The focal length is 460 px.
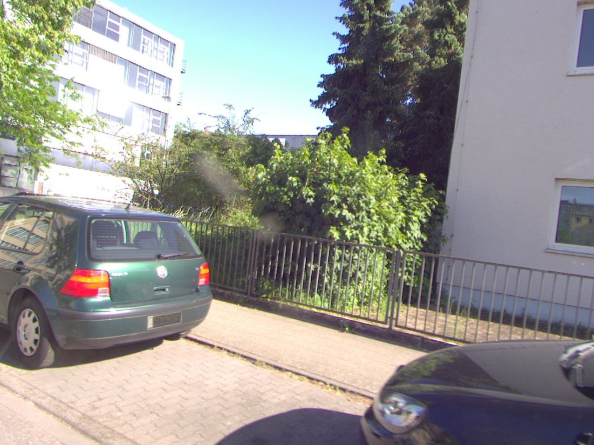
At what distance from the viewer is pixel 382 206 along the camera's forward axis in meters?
7.63

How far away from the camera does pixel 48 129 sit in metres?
30.0

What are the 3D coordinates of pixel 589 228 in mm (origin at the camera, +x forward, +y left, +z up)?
(11257, -7410, -142)

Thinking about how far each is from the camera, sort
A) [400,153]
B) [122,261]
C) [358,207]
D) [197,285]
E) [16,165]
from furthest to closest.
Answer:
[16,165]
[400,153]
[358,207]
[197,285]
[122,261]

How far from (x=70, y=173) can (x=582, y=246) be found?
38.0 meters

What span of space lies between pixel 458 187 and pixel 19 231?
883cm

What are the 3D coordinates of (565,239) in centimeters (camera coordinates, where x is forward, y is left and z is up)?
(1152, -695, -42)

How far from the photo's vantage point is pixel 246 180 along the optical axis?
20289 mm

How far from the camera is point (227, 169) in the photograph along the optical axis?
21.7 meters

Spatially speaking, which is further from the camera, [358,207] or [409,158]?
[409,158]

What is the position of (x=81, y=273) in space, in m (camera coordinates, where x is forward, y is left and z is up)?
(3.89, 1.77, -0.41)

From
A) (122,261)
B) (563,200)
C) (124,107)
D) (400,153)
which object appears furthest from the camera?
(124,107)

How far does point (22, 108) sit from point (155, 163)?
21.0 meters

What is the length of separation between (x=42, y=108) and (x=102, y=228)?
2721 centimetres

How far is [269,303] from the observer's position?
23.7 ft

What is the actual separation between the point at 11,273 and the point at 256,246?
3.84m

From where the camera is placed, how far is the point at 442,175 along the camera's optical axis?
14.7 metres

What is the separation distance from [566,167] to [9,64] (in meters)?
11.5

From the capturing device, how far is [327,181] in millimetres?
7225

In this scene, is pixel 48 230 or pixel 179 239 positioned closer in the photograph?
pixel 48 230

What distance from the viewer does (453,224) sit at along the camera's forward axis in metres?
10.6

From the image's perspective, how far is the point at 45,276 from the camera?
4003 millimetres

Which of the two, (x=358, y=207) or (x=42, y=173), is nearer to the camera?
(x=358, y=207)
